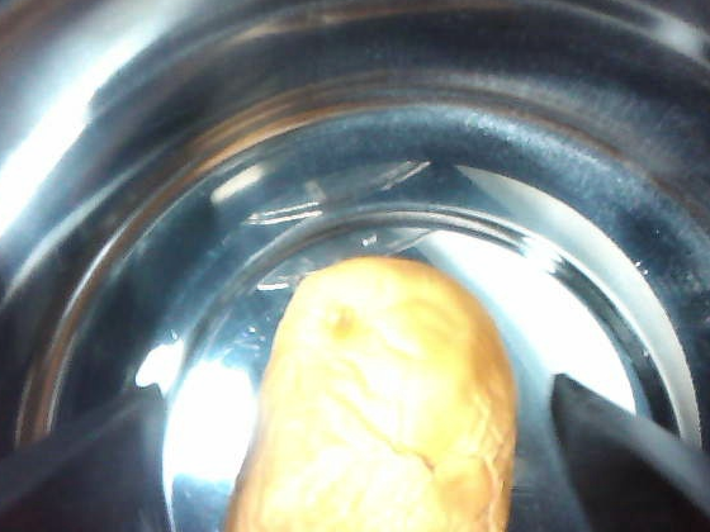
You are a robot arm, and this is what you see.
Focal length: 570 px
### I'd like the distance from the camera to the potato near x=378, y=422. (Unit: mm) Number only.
97

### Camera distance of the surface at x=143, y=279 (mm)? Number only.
145

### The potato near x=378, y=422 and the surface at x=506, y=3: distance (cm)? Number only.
8.4

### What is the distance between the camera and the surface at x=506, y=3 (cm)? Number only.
11.2

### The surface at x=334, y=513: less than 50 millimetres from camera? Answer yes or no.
no

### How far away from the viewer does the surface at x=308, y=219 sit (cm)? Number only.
16.4

